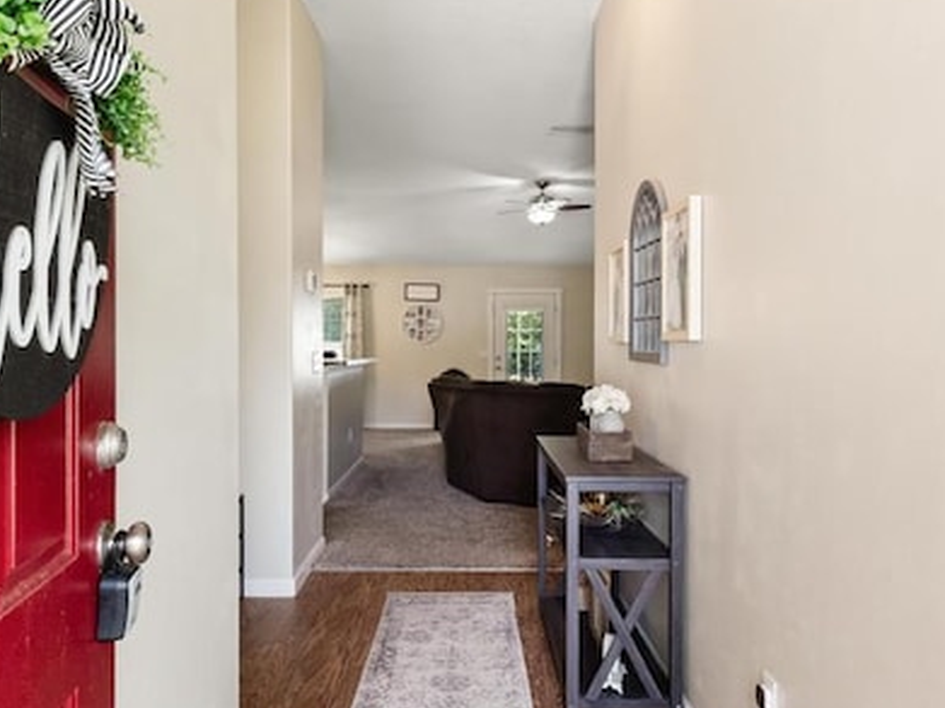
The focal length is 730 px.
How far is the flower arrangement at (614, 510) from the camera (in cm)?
263.5
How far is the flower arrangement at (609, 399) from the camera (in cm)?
252.0
